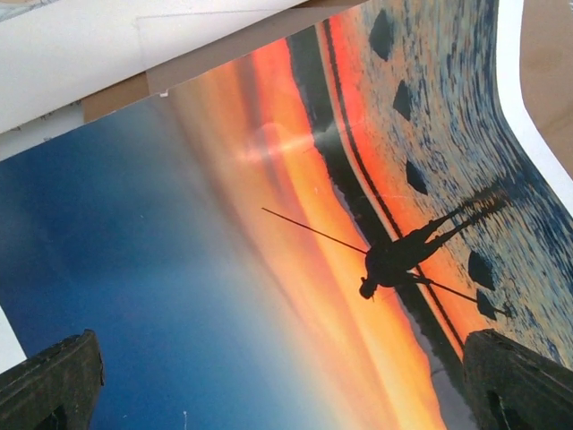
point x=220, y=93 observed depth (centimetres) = 16
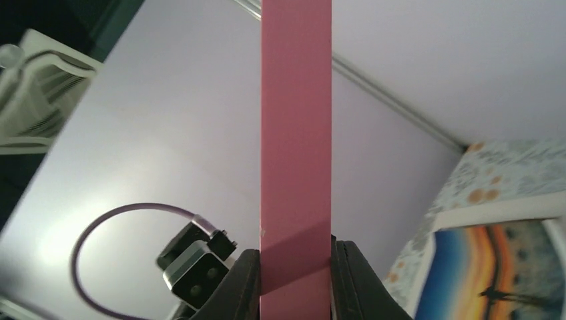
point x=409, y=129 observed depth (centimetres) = 81
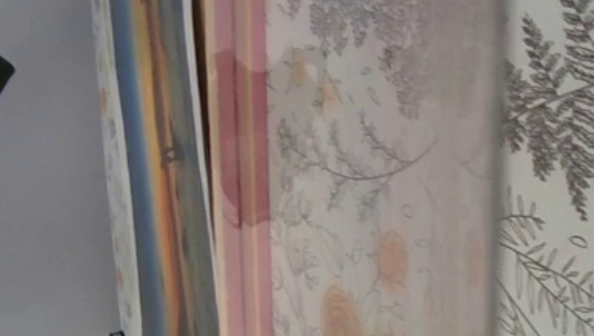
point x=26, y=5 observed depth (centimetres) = 80
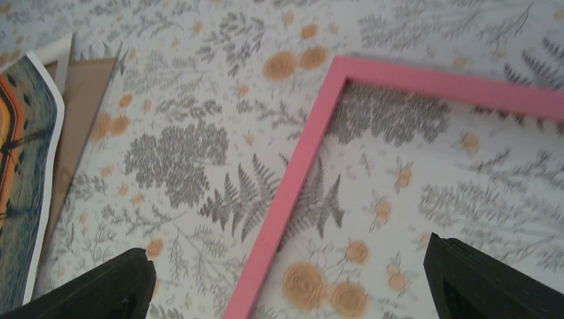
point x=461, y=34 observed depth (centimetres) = 28
